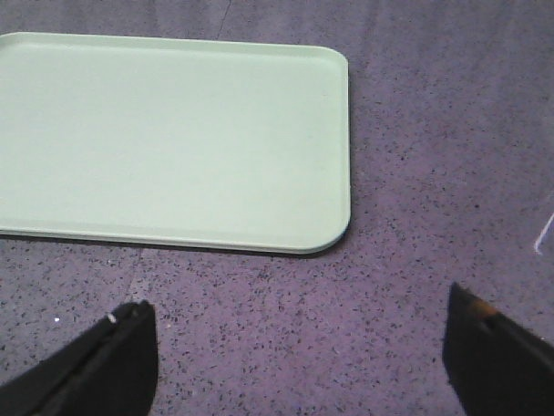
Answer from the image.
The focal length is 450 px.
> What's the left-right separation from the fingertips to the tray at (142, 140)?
Left: 12.8 centimeters.
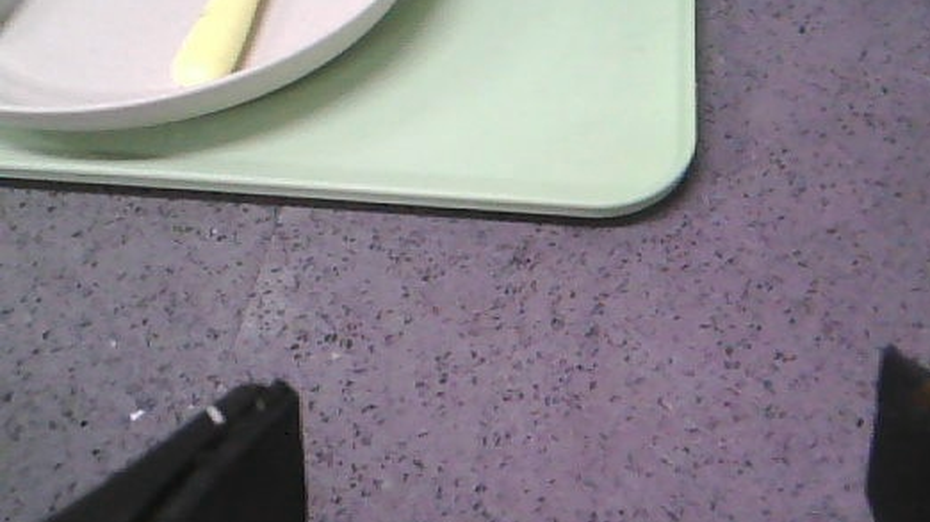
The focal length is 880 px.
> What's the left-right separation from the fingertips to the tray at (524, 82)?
Left: 2.0 centimeters.
